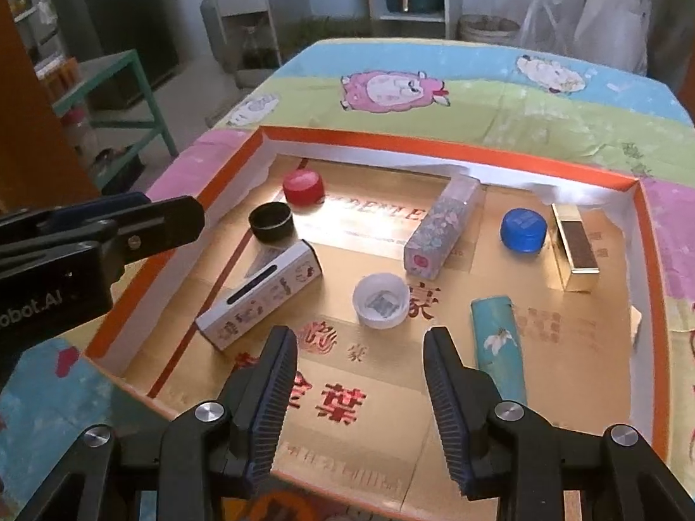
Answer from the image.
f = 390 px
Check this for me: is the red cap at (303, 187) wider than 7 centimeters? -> no
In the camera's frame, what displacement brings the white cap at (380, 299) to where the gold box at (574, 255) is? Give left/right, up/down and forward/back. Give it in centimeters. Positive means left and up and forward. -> [-10.9, 2.3, -1.2]
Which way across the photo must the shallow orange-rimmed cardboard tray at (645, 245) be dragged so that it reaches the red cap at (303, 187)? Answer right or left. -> left
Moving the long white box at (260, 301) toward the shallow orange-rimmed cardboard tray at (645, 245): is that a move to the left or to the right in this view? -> right
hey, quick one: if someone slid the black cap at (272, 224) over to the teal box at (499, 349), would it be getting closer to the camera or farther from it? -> closer
